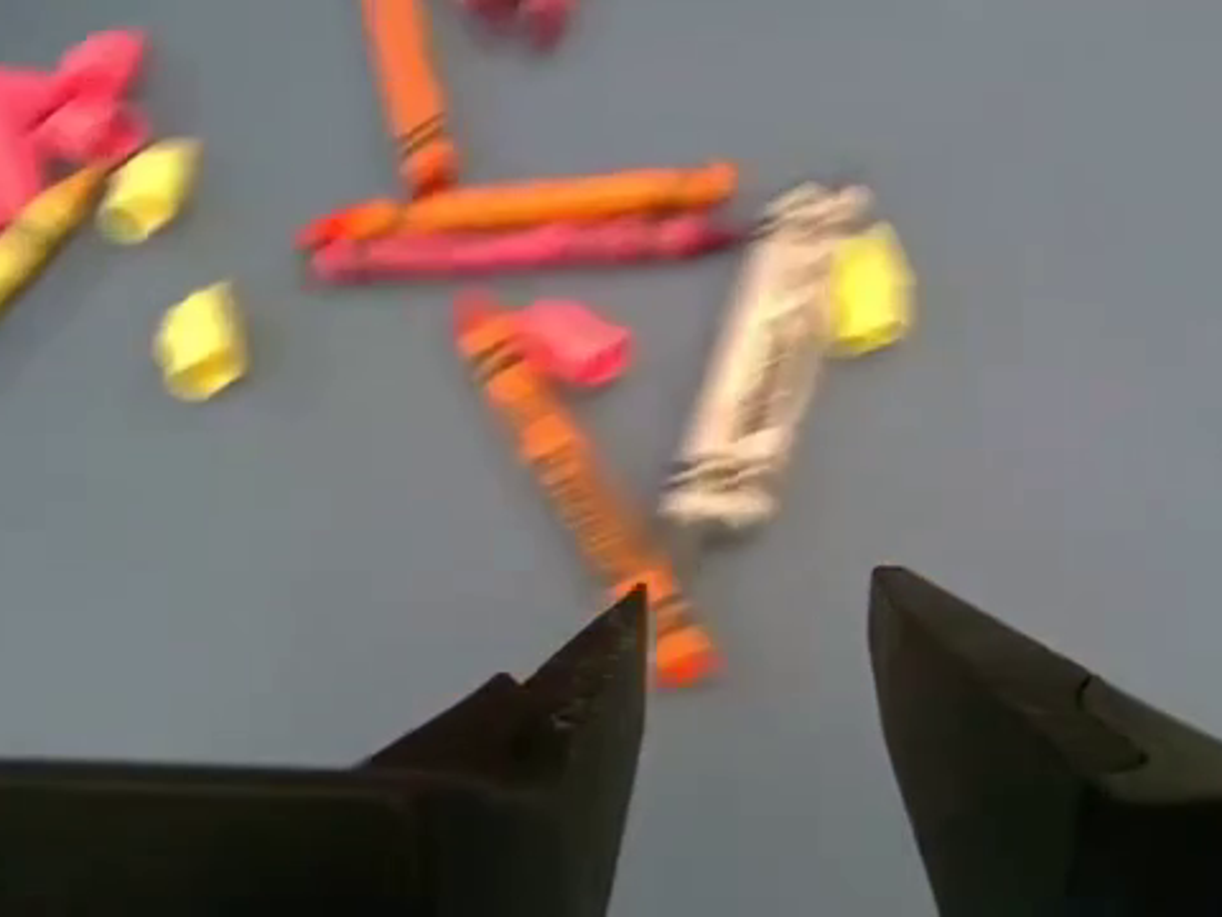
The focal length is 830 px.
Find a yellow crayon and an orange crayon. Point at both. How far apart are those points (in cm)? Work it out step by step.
Yellow crayon: pixel (8, 258), depth ≈ 16.8 cm
Orange crayon: pixel (596, 513), depth ≈ 15.8 cm
Gap across the image ≈ 13.3 cm
Depth gap = 16.8 - 15.8 = 1.0 cm
Total distance = sqrt(gap across the image^2 + depth gap^2) = sqrt(13.3^2 + 1.0^2) = 13.3 cm
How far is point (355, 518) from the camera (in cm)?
15.8
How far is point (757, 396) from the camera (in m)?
0.16
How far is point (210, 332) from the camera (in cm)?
16.2
